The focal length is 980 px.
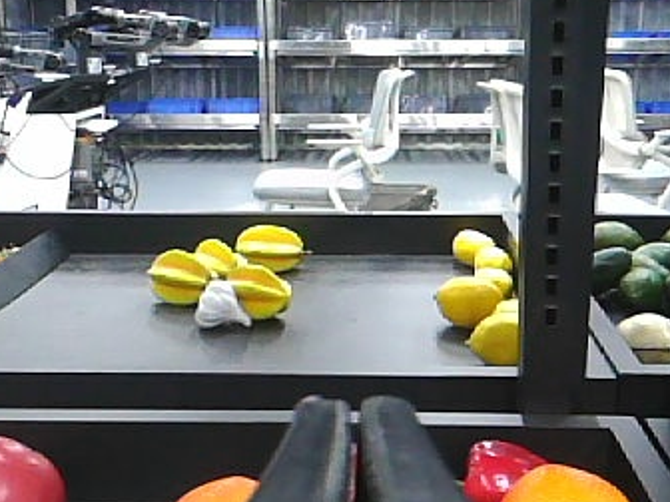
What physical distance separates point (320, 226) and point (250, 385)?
69.4 cm

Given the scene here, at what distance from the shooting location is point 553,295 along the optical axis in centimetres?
77.0

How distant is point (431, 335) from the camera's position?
46.12 inches

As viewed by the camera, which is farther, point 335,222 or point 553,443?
point 335,222

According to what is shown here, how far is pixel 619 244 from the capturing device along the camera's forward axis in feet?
4.762

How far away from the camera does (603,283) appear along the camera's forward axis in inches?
49.70

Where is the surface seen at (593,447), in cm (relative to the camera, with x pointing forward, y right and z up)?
(76.0, 19.8, -15.0)

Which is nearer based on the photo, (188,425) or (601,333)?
(188,425)

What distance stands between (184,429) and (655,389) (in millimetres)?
400

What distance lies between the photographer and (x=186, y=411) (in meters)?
0.798

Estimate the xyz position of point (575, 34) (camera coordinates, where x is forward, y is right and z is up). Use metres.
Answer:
(0.726, 0.178, 0.160)

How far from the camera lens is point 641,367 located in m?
0.871

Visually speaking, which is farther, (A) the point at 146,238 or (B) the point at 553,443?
(A) the point at 146,238

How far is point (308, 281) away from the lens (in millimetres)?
1420

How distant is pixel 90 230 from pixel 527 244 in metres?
0.977

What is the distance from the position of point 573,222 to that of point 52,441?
0.438 m

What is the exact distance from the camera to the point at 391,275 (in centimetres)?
143.3

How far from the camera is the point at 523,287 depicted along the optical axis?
0.777m

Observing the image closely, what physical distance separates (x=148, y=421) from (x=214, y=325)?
0.438 m

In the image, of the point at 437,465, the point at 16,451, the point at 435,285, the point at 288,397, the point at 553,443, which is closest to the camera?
the point at 437,465

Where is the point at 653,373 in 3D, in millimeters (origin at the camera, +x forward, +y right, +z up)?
(860, 276, -106)

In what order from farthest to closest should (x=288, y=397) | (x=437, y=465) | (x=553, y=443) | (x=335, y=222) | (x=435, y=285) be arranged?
(x=335, y=222), (x=435, y=285), (x=288, y=397), (x=553, y=443), (x=437, y=465)

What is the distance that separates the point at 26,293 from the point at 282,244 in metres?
0.359
